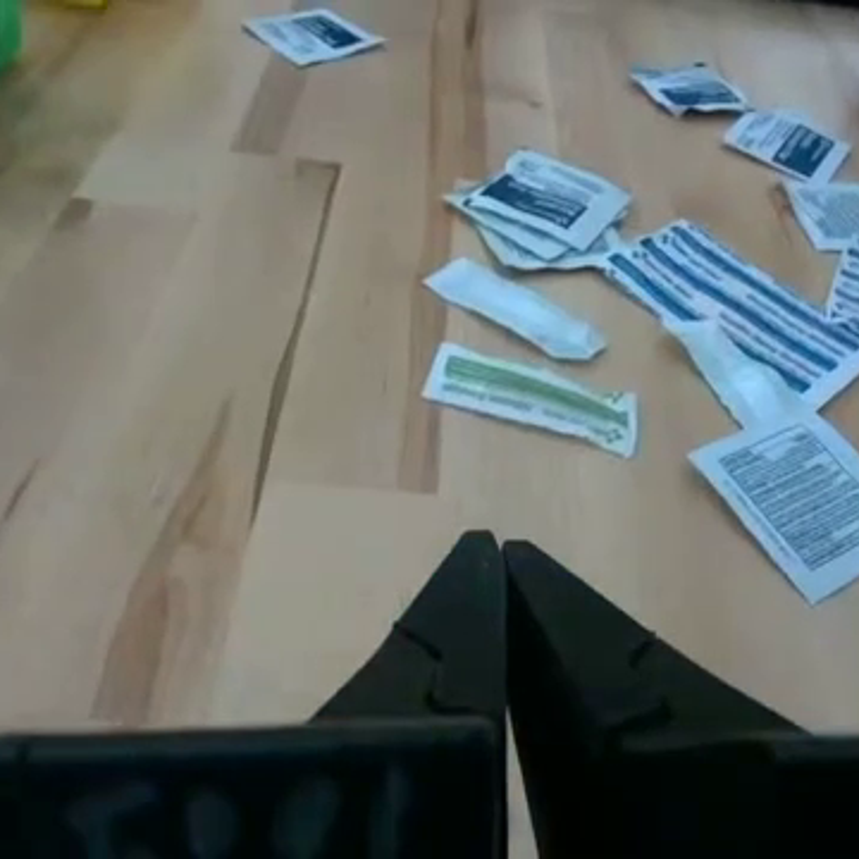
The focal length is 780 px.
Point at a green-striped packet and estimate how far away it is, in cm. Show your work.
Pixel: (504, 390)
Opposite edges: (434, 368), (635, 427)
Size in pixels = √((635 − 434)² + (427 − 368)²) = 209 px
Physical size ≈ 6.0 cm
Depth = focal length × physical size / size in pixels = 780 × 6.0 / 209 = 22.4 cm
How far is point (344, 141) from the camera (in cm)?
30.8
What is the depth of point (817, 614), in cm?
18.5
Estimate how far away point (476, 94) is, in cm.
35.0
